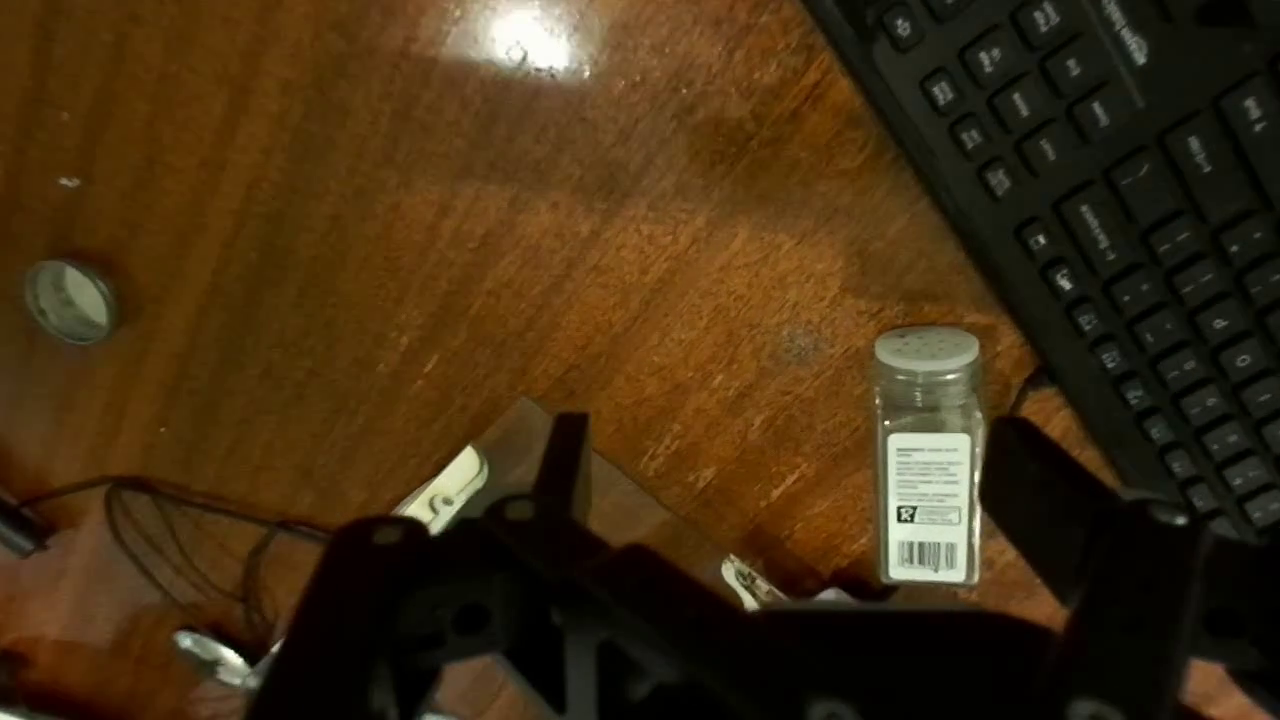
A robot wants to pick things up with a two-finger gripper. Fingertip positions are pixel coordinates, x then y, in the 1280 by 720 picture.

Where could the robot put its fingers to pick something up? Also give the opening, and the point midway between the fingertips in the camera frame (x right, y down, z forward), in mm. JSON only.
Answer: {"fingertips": [[842, 447], [977, 445]], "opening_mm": 56, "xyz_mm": [115, 37, 320]}

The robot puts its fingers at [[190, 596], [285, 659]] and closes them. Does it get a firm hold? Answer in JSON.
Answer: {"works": false, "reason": "slips"}

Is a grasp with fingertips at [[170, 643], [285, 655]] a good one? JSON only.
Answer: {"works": true}

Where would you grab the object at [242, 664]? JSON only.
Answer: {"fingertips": [[177, 613], [269, 676]]}

